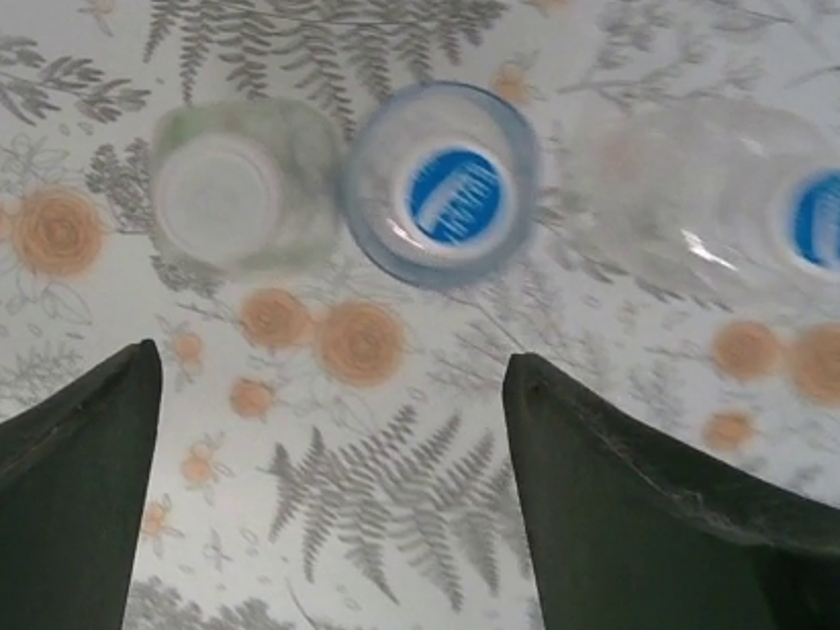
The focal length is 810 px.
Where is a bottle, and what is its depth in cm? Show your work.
Position in the image: (716, 197)
Edge pixels: (723, 98), (735, 306)
Span in pixels = √((735 − 723)² + (306 − 98)²) = 208 px
Physical span ≈ 9.4 cm
Depth = focal length × physical span / span in pixels = 810 × 9.4 / 208 = 36.6 cm
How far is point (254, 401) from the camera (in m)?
0.376
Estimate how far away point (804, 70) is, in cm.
34.9
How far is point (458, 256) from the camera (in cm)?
20.6
